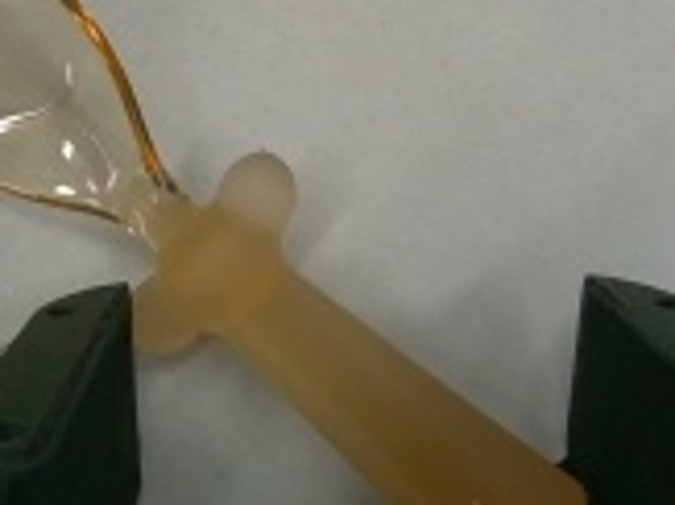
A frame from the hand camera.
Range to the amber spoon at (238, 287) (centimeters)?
10.4 centimeters
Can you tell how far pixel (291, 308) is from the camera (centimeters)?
10.4 centimeters
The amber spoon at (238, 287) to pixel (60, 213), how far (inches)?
1.0 inches
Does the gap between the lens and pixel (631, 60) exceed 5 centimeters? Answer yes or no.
yes
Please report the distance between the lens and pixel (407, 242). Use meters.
0.113 meters
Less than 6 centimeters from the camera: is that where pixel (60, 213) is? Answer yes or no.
no
